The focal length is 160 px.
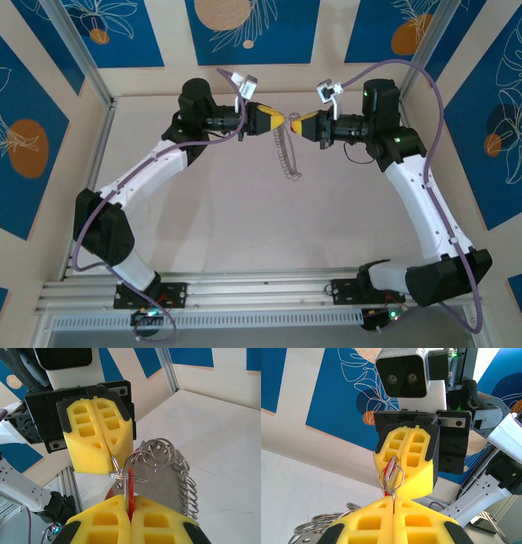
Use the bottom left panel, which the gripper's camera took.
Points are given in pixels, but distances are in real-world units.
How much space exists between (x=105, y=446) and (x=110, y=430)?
1.4cm

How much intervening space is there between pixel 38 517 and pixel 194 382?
0.941 meters

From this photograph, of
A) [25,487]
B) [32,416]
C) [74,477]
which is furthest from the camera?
[74,477]

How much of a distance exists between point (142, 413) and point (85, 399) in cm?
78.2

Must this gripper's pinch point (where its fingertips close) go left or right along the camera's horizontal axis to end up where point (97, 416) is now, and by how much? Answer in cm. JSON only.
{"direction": "left", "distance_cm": 2.5}

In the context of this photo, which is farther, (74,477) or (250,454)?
(74,477)

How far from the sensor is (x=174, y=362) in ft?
2.566

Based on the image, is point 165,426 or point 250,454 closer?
point 250,454

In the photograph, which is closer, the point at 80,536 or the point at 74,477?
the point at 80,536

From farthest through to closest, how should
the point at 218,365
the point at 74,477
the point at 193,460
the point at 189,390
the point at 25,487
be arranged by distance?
the point at 189,390, the point at 74,477, the point at 218,365, the point at 193,460, the point at 25,487

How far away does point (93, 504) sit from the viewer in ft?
1.972

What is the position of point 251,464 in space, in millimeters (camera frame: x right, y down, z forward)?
(335, 50, 437)

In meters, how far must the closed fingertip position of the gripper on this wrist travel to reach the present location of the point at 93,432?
0.054

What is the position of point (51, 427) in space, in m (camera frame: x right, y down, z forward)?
(-0.075, -0.018, 0.153)

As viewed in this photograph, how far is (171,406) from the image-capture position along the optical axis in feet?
2.583

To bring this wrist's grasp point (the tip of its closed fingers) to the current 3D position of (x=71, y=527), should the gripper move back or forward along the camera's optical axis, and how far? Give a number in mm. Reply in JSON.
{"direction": "back", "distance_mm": 34}

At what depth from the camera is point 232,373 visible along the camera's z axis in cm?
55.6

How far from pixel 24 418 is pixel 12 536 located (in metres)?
0.719

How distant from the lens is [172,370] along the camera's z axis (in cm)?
82.5

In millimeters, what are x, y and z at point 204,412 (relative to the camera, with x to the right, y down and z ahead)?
(306, -140, 656)

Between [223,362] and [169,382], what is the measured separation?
33.8 cm

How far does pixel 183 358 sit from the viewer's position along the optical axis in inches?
27.97

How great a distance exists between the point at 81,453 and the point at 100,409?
0.130 ft

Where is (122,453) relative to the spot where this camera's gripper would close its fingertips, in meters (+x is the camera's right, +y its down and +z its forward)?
(-0.006, -0.028, 0.016)

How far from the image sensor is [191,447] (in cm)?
56.9

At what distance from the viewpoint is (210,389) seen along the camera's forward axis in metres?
0.696

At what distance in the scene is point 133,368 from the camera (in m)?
0.761
